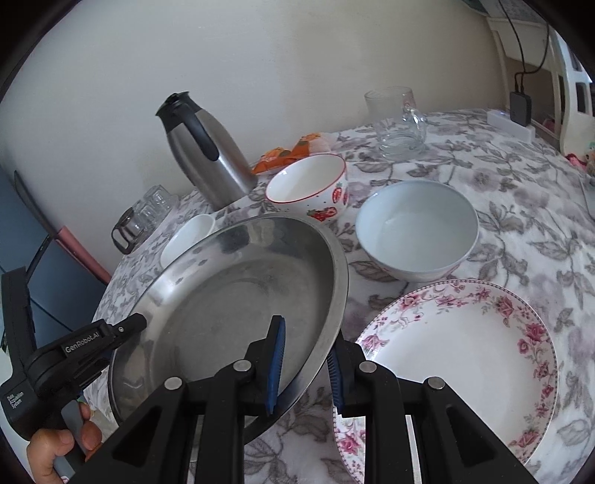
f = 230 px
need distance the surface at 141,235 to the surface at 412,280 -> 75.9 centimeters
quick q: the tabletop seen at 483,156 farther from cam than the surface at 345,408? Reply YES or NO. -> YES
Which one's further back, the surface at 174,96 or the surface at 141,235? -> the surface at 141,235
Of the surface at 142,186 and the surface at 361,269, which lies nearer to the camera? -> the surface at 361,269
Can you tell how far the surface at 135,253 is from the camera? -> 57.3 centimeters
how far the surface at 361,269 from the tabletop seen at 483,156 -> 28.9 centimeters
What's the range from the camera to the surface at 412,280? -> 16.4 centimeters
